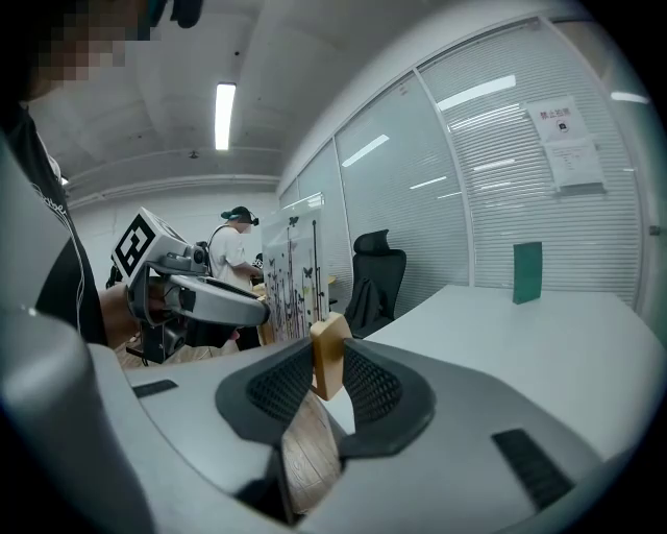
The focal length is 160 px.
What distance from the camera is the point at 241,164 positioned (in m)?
2.958

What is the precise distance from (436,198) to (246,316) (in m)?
1.179

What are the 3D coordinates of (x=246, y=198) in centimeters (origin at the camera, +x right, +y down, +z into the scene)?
(-201.2, -153.2, 325.7)

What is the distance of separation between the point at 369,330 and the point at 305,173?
243.5cm

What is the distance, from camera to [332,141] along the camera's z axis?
1635 mm

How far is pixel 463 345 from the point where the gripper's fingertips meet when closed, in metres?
0.501

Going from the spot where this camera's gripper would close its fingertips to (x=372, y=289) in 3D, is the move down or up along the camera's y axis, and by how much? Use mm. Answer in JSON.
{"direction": "down", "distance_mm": 110}

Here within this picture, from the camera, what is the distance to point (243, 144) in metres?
2.689

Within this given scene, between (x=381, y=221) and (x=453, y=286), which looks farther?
(x=381, y=221)

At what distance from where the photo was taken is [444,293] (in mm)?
764

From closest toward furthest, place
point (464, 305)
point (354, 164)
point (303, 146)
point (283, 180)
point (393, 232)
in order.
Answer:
point (464, 305) → point (393, 232) → point (354, 164) → point (303, 146) → point (283, 180)

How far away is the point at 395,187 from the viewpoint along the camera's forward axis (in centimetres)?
113.1

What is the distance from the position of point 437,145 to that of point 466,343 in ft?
3.770

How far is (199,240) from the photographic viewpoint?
2764 mm

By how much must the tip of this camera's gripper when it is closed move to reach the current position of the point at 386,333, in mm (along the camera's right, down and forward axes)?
(200, 196, 418)

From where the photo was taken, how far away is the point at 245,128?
227.0cm

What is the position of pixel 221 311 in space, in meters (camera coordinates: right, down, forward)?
(-0.101, 0.043, 0.122)

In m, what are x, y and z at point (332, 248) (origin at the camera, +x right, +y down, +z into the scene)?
(0.004, -0.199, 2.005)

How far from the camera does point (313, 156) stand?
6.581 feet

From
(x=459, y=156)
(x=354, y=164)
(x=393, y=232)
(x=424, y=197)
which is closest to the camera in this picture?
(x=459, y=156)

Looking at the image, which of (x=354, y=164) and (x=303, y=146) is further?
(x=303, y=146)

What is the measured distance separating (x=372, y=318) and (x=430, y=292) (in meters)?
0.487

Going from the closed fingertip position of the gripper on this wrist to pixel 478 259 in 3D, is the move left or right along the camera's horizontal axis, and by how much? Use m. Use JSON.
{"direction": "right", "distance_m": 0.853}

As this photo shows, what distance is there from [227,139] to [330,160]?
1.659 metres

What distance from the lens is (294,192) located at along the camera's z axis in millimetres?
2767

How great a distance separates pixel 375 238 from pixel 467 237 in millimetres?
600

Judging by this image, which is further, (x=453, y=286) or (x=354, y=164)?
(x=354, y=164)
